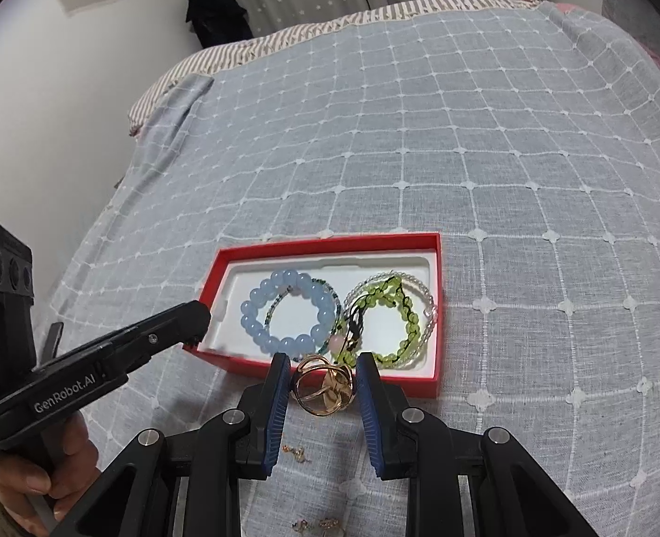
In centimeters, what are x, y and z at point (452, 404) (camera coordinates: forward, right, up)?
(15.9, 8.0, -8.6)

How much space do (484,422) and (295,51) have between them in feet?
2.995

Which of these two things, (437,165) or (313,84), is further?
(313,84)

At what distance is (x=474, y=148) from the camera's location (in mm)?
305

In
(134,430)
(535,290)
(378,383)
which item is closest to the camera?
(378,383)

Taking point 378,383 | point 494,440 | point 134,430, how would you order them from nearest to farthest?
point 494,440 → point 378,383 → point 134,430

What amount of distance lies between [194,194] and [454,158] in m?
0.428

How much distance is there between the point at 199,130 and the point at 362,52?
0.499 meters

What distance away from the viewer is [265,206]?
1.174 ft

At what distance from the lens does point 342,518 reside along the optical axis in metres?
0.134

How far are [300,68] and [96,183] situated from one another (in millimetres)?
1312

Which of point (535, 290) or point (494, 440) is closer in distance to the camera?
point (494, 440)

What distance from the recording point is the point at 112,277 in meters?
0.426

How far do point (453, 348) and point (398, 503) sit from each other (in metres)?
0.111

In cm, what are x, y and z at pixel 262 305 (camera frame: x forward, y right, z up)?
(21.5, -5.2, -2.8)

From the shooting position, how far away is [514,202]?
236mm

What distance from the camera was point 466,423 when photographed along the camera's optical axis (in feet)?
0.484

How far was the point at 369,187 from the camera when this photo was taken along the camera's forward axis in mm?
312

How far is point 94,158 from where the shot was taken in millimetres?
1117

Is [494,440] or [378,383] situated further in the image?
[378,383]

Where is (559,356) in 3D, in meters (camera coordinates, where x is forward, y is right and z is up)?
(0.145, 0.160, -0.057)

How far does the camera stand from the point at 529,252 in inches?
7.92

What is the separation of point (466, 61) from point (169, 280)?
65.6 centimetres
